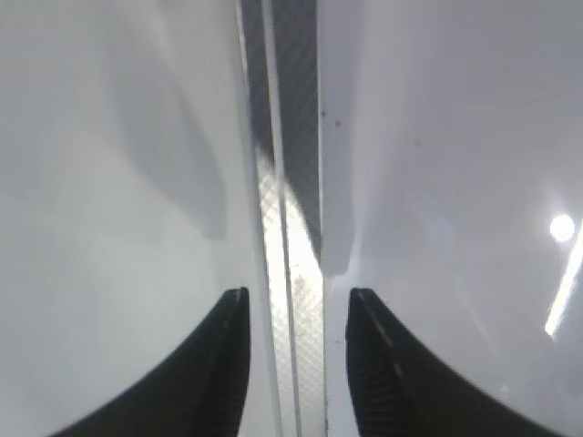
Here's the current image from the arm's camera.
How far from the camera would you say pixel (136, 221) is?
0.134 m
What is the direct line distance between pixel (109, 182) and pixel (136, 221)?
0.014 m
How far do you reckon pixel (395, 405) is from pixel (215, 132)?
0.077 m
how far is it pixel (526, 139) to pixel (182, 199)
0.094 m
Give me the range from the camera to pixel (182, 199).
0.129 m
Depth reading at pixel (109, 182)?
0.126 m
